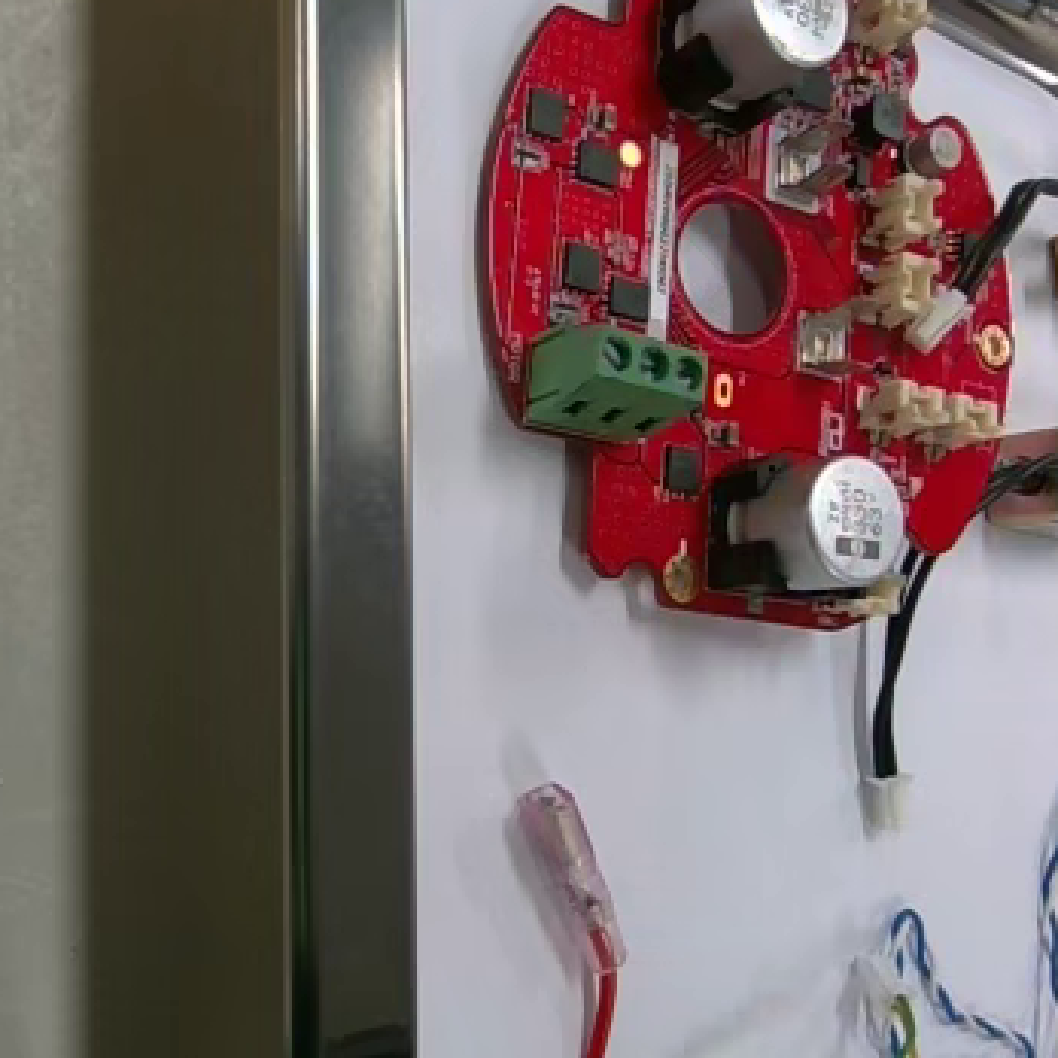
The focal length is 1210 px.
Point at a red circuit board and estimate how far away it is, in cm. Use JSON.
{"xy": [536, 199], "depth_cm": 14.6}
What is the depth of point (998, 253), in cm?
19.6
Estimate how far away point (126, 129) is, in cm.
11.6
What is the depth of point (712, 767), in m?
0.165
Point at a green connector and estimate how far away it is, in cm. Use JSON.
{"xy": [591, 381], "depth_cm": 13.9}
